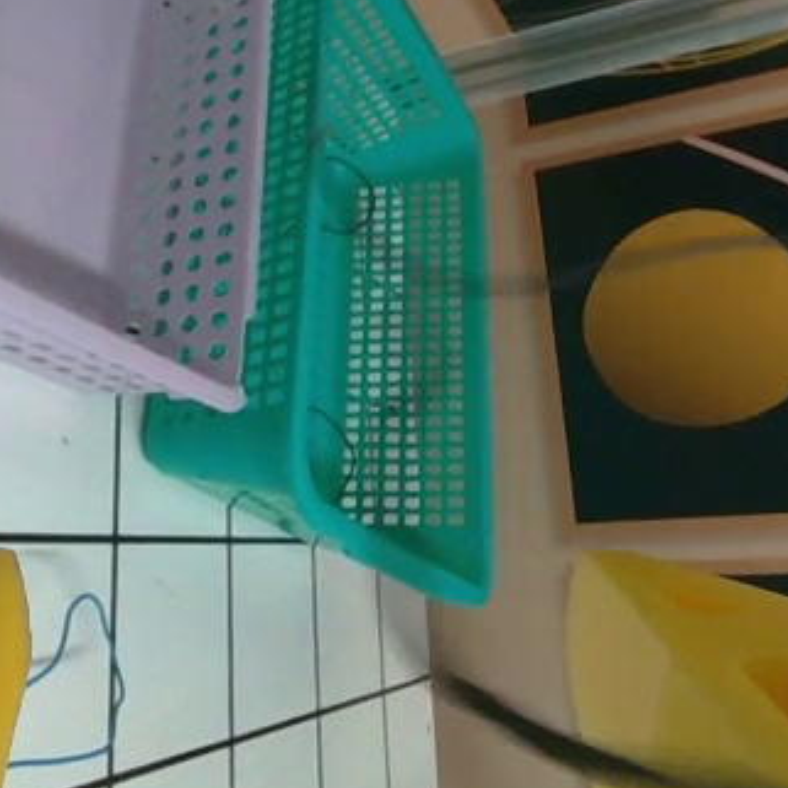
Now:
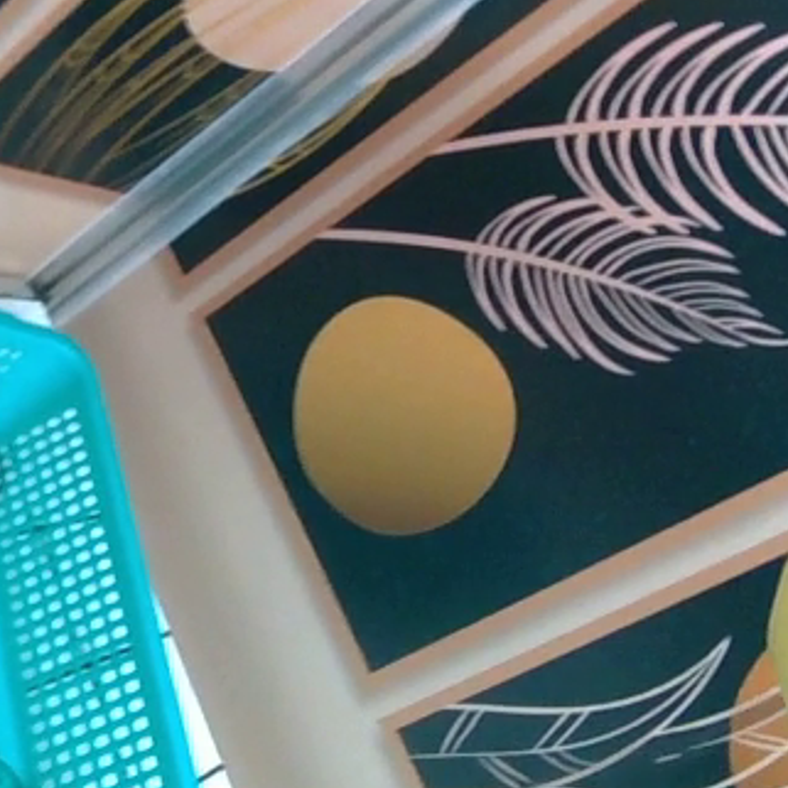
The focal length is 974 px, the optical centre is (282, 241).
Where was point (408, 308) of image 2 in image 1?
[750, 232]
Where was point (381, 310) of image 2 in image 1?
[721, 225]
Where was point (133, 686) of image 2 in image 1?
[457, 421]
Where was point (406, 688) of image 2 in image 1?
[606, 548]
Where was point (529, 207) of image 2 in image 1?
out of view
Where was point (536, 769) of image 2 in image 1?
hidden
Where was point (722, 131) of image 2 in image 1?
out of view
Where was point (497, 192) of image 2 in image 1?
out of view
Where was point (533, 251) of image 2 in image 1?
out of view
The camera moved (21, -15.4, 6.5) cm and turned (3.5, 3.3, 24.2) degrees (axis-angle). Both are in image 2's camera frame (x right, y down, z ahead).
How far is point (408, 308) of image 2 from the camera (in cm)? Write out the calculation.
Match in image 1: (750, 232)
Lens distortion: small
With the camera's turn undone = (750, 232) rotated by (-3.5, -3.3, -24.2) degrees = (651, 115)
Shift in x = 651 − 408 = 243 px
Pixels from centre = 651 − 282 = 369 px
Depth = (focal length × move right − pixels from centre × move ahead) ÷ shift = (974 × 21 − 369 × 6.5) ÷ 243 = (20454 − 2398.5) ÷ 243 = 18055.5 ÷ 243 = 74.3 cm
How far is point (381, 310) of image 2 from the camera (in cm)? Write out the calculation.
Match in image 1: (721, 225)
Lens distortion: small
With the camera's turn undone = (721, 225) rotated by (-3.5, -3.3, -24.2) degrees = (624, 120)
Shift in x = 624 − 381 = 243 px
Pixels from centre = 624 − 282 = 342 px
Depth = (focal length × move right − pixels from centre × move ahead) ÷ shift = (974 × 21 − 342 × 6.5) ÷ 243 = (20454 − 2223) ÷ 243 = 18231 ÷ 243 = 75.0 cm
